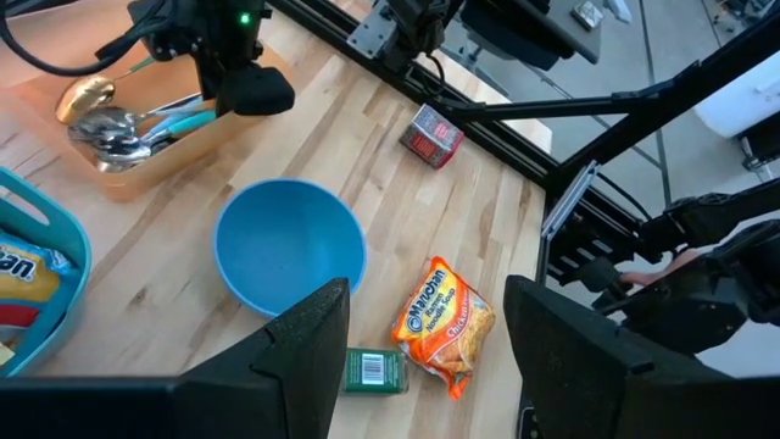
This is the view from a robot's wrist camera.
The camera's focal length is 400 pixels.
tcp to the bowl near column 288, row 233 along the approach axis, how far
323 millimeters
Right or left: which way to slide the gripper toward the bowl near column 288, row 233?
left
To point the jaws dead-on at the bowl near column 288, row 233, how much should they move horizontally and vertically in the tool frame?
left 131 millimeters, then down 110 millimeters
